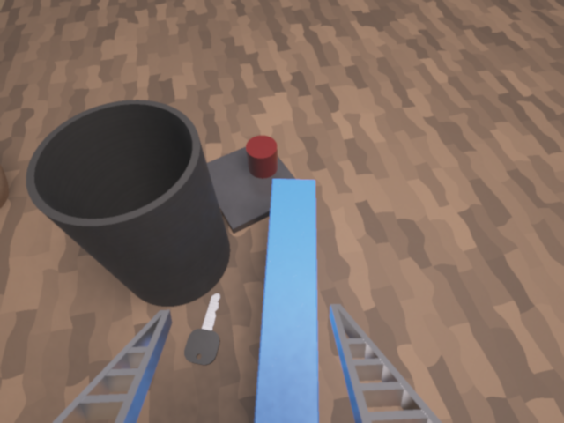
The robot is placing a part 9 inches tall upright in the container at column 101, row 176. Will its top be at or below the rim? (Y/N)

N.

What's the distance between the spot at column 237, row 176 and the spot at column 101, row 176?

~5 inches.

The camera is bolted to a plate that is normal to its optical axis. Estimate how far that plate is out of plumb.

~57 deg.

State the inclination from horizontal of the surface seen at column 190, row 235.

~90 deg.

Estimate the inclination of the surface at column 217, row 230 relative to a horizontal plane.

~90 deg.

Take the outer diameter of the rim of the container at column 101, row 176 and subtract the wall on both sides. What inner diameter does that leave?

~3 inches.

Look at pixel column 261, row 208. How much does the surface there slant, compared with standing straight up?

~89 deg.

